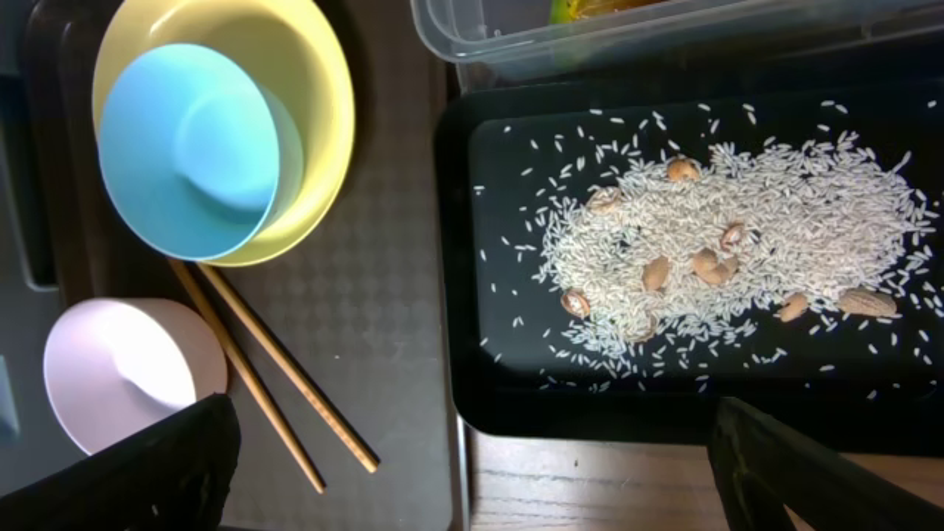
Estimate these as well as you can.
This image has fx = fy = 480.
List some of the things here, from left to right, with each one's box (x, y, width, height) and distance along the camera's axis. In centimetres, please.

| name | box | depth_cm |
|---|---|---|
| brown tray | [24, 0, 442, 530] | 31.6 |
| pink cup | [44, 298, 183, 156] | 35.3 |
| yellow bowl | [93, 0, 262, 267] | 29.5 |
| light blue cup | [99, 44, 202, 217] | 31.9 |
| wooden chopstick | [168, 260, 156, 234] | 33.8 |
| wooden chopstick | [198, 263, 180, 210] | 33.1 |
| black tray | [437, 43, 507, 413] | 26.3 |
| white rice pile | [534, 133, 400, 224] | 25.1 |
| brown nut | [560, 289, 30, 30] | 28.5 |
| brown nut | [587, 187, 35, 27] | 27.2 |
| brown nut | [642, 257, 28, 34] | 27.0 |
| brown nut | [667, 158, 32, 25] | 26.0 |
| brown nut | [720, 223, 26, 29] | 25.8 |
| brown nut | [780, 294, 28, 29] | 26.1 |
| brown nut | [838, 288, 59, 29] | 25.4 |

